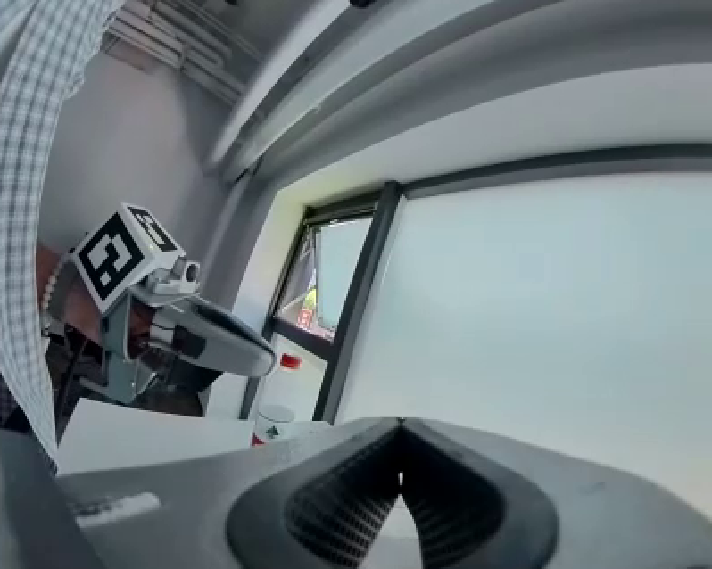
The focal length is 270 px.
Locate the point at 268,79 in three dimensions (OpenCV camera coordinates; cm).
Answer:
(-45.4, -97.4, 111.2)

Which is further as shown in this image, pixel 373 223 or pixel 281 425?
pixel 373 223

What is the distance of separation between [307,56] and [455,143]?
2.248m

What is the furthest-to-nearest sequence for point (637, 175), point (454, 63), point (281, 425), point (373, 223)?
point (373, 223), point (454, 63), point (637, 175), point (281, 425)

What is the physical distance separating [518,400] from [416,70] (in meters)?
1.264

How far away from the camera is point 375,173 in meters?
1.317

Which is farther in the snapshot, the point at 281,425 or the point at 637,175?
the point at 637,175

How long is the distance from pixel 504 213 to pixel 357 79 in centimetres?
91.6

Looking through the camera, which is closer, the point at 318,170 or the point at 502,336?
the point at 502,336

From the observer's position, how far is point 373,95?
109.4 centimetres

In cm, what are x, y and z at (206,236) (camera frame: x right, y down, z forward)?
(-150.3, -46.8, 257.9)

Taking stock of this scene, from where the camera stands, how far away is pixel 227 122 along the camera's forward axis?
160.4cm

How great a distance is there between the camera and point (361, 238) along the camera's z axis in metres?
1.550

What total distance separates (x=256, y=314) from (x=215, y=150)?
136.4 centimetres

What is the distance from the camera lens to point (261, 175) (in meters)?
2.361

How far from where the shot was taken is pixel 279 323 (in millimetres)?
1878

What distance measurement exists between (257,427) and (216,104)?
3247mm

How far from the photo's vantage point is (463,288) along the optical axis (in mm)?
966

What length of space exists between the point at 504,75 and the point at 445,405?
113.5 centimetres

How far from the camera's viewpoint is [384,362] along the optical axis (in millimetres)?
1142

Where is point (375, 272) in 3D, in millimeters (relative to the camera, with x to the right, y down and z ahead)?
(93, -60, 1294)

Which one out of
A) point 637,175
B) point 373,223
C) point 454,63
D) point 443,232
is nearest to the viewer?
point 637,175

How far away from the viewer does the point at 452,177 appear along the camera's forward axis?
3.598ft
